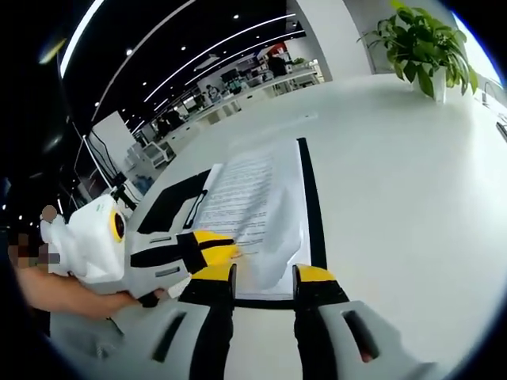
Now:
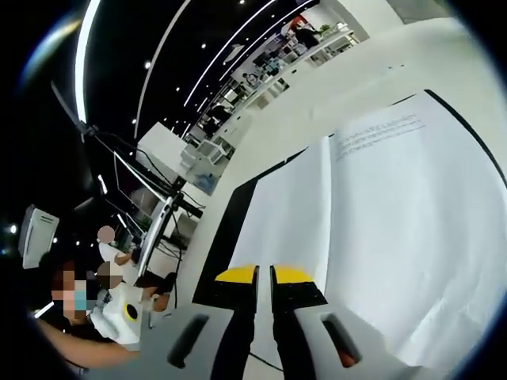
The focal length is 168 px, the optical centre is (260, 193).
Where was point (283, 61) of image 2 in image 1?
[246, 84]
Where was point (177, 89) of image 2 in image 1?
[144, 83]
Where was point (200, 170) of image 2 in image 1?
[141, 171]
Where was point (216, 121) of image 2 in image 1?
[168, 125]
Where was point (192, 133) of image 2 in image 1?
[143, 131]
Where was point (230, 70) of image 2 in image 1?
[198, 78]
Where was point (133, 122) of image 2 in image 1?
[95, 104]
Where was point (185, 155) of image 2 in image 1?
[131, 152]
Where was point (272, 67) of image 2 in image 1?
[236, 86]
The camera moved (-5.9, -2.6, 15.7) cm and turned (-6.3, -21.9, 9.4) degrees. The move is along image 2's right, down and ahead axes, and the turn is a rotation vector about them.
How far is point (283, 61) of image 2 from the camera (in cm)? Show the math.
Same point in image 1: (246, 84)
Lens distortion: too large to triangulate
Depth by eye ≈ 231.5 cm
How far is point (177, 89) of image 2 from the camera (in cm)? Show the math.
Same point in image 1: (144, 83)
Lens distortion: too large to triangulate
Depth by eye ≈ 357.5 cm
